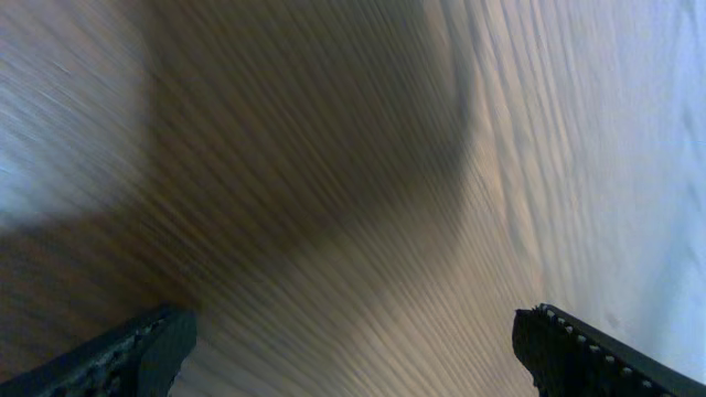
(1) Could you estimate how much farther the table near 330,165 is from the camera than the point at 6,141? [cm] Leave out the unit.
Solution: 4.6
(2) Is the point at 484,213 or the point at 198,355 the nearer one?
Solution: point at 198,355
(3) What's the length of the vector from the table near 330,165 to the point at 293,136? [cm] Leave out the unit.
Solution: 1.6
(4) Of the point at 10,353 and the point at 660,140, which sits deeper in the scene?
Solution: point at 660,140
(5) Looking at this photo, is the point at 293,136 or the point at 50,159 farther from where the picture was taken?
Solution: point at 293,136
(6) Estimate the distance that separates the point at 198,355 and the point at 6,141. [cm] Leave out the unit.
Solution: 7.1
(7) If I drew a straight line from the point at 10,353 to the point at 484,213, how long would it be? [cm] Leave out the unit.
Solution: 17.1
